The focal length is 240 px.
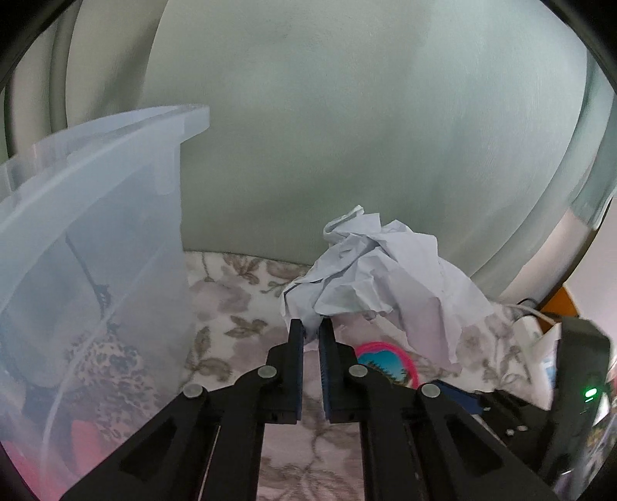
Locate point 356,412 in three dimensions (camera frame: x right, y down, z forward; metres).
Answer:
(0.016, 0.047, 0.063)

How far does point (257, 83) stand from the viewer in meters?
0.13

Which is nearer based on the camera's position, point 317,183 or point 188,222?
point 317,183

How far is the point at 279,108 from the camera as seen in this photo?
0.14 meters

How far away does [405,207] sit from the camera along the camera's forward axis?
0.20m

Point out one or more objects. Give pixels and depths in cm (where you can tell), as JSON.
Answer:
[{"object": "paper", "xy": [380, 270], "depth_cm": 10.1}, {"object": "bin", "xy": [96, 239]}]

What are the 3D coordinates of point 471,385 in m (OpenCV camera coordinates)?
(0.186, 0.137, 0.191)

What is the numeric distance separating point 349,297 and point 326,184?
0.11 meters

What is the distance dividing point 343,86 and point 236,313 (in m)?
0.21

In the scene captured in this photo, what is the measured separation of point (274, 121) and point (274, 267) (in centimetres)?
16.0

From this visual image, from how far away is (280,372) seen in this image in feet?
0.26

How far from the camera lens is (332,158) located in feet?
0.55

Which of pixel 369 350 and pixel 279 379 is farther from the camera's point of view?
pixel 369 350

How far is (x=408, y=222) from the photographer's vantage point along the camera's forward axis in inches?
8.27

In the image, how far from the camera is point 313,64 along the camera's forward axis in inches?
4.57

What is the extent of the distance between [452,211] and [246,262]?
0.719 feet

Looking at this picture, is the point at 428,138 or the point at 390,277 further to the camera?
the point at 428,138

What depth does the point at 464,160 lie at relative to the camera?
5.86 inches
